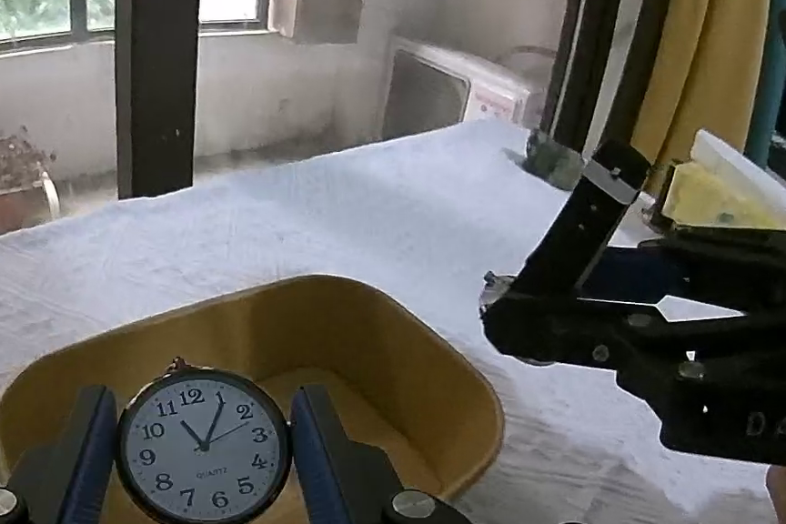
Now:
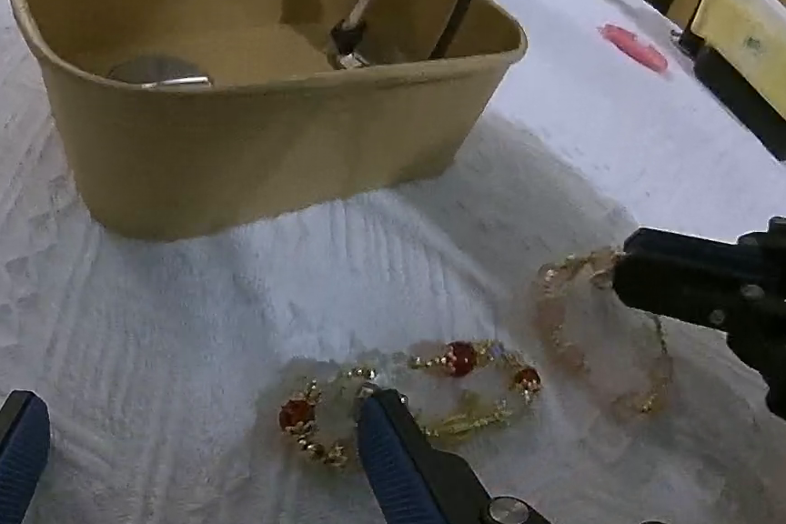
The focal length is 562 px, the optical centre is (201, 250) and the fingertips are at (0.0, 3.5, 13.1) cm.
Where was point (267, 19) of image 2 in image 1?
[241, 383]
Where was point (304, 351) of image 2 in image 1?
out of view
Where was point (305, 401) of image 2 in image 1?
out of view
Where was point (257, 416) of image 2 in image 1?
out of view
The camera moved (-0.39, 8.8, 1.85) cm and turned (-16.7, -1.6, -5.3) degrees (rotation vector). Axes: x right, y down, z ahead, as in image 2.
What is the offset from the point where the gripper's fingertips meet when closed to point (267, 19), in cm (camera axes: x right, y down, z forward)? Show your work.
Match in image 1: (241, 383)
Lens distortion: too large to triangulate
Depth by eye ≈ 22.9 cm
Right of the camera ≈ 2.8 cm
Down from the camera ≈ -10.1 cm
Offset = (right, down, depth) − fingertips = (2.8, -10.1, 22.9) − (0.0, 3.5, 13.1) = (2.8, -13.6, 9.8) cm
Would the fingertips close on that exact spot? no
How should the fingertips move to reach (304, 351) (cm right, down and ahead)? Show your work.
Match in image 1: out of view, so can't triangulate
Depth by eye ≈ 13.9 cm
Right of the camera = (x − centre x) × depth / focal length = (304 − 201) × 13.9 / 562 = 2.5 cm
Down from the camera = (y − centre y) × depth / focal length = (351 − 250) × 13.9 / 562 = 2.5 cm
Offset = (right, down, depth) − fingertips = (2.5, 2.5, 13.9) − (0.0, 3.5, 13.1) = (2.5, -1.0, 0.8) cm
Would the fingertips close on that exact spot? maybe
